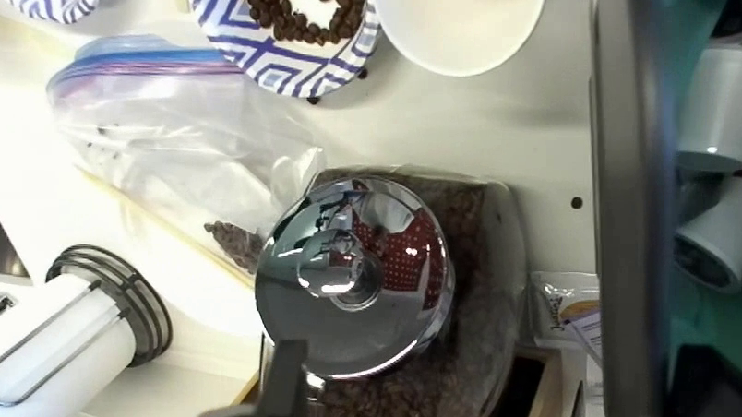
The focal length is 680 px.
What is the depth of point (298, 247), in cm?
42.0
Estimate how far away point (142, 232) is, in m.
0.699
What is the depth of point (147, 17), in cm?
55.1
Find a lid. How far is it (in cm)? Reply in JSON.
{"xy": [356, 268], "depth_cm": 40.1}
